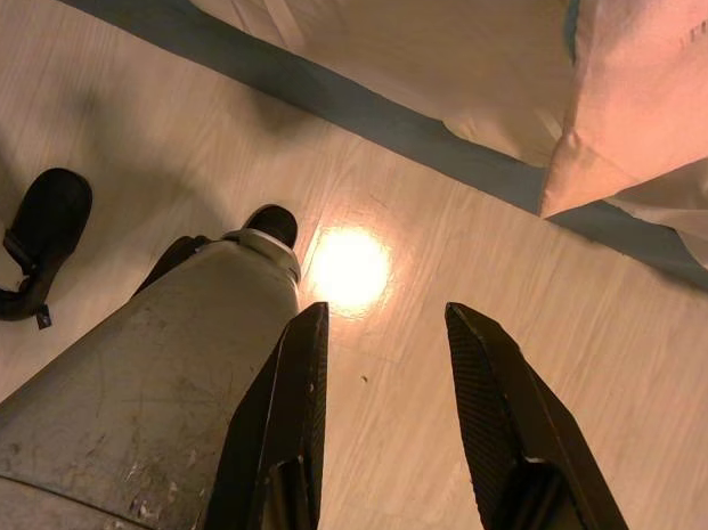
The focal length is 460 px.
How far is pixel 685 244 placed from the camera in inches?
19.63

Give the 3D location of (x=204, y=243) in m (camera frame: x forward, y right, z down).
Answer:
(0.254, -0.083, -0.012)

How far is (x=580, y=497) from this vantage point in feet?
0.212

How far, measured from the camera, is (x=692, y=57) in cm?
13.9

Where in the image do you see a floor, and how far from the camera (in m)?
(348,270), 0.639 m

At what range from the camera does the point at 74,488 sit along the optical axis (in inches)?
3.42

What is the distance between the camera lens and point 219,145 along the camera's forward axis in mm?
585

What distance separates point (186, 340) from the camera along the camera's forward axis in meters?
0.126

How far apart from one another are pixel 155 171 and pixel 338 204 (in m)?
0.237

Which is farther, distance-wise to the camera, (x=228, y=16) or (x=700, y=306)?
(x=700, y=306)

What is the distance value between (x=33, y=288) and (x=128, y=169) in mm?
179

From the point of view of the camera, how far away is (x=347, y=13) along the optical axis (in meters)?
0.299

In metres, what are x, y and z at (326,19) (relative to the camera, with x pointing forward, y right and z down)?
(0.318, -0.020, -0.171)

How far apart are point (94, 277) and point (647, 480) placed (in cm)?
91.9

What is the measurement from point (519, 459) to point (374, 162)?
570 millimetres

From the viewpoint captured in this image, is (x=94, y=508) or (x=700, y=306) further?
(x=700, y=306)

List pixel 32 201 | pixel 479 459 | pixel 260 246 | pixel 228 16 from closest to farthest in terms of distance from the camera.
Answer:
pixel 479 459 < pixel 260 246 < pixel 228 16 < pixel 32 201

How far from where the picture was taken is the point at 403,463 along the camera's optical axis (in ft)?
2.309
